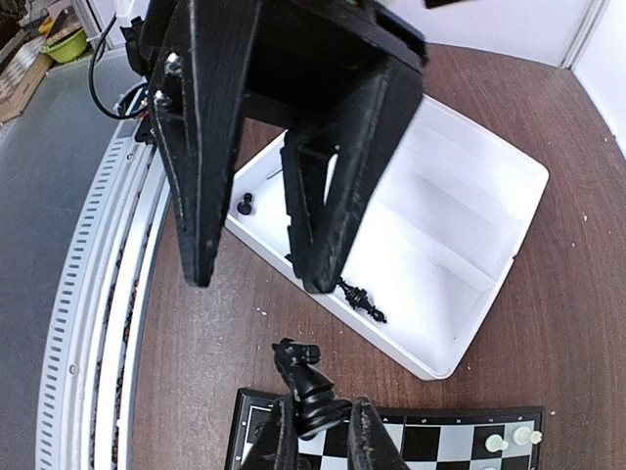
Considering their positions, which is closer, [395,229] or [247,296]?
[247,296]

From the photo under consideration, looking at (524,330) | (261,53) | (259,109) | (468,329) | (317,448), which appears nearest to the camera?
(261,53)

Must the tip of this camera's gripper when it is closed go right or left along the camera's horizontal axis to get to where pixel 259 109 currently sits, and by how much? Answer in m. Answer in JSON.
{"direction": "left", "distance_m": 0.025}

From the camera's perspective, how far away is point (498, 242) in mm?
324

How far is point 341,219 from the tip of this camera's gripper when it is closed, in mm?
59

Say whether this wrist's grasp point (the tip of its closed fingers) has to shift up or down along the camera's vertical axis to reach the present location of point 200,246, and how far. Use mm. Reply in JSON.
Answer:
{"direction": "up", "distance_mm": 51}

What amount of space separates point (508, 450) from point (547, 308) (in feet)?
0.507

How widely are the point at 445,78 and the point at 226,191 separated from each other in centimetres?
49.5

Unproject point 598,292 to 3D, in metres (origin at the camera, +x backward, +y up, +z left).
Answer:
(-0.294, -0.071, -0.334)

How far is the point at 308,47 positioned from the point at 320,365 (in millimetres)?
254

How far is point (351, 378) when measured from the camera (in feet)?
0.890

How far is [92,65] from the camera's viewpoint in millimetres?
310

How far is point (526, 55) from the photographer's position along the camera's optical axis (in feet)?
1.773

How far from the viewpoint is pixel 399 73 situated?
9.6cm

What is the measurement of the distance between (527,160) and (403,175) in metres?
0.155

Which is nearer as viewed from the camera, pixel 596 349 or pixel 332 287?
pixel 332 287

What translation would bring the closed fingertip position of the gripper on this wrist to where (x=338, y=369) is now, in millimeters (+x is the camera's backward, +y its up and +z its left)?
(-183, -66, -17)

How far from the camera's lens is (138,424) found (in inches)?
9.76

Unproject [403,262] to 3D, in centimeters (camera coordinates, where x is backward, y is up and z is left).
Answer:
(-31.7, -3.0, -8.3)

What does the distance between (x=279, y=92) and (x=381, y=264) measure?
22.9 centimetres

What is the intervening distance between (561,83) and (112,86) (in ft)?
2.725

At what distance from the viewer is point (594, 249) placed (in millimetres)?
319

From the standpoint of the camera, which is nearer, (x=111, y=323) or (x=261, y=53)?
(x=261, y=53)

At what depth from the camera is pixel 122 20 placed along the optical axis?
0.291 meters

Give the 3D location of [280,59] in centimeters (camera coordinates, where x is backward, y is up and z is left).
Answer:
(-9.8, 5.6, 1.2)

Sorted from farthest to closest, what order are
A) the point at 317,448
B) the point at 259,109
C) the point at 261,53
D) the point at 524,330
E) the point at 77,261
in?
the point at 77,261, the point at 524,330, the point at 317,448, the point at 259,109, the point at 261,53

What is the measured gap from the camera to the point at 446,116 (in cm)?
36.7
